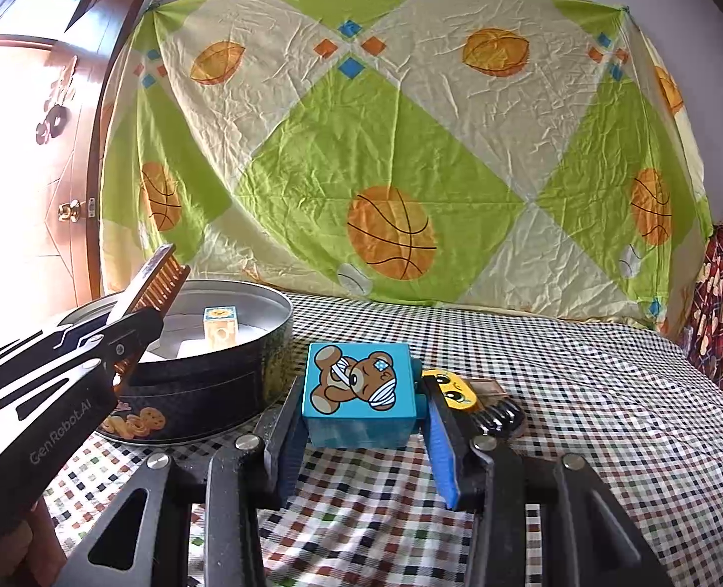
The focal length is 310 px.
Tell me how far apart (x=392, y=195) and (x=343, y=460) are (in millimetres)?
419

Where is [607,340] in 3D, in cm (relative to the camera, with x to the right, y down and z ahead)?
(41.2, 7.5, 39.0)

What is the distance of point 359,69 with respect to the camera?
0.446 metres

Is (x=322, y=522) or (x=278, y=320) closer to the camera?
(x=322, y=522)

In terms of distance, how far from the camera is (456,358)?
13.93 inches

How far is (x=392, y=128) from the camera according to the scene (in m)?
0.466

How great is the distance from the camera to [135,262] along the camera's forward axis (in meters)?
0.632

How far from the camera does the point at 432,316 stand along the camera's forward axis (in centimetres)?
50.5

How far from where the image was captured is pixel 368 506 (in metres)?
0.149

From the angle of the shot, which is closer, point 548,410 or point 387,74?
point 548,410

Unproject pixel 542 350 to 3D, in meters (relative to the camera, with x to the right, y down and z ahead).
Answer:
(0.255, 0.079, 0.377)

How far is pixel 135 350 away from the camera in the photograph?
0.115 meters

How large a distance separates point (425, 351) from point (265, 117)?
49.2cm

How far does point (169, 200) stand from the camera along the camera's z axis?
56.0cm

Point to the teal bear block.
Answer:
[360, 385]

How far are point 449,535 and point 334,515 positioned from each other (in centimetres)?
6.6

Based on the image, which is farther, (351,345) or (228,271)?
(228,271)

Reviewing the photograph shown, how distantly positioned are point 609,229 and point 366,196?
466 millimetres

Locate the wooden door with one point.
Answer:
(34, 160)
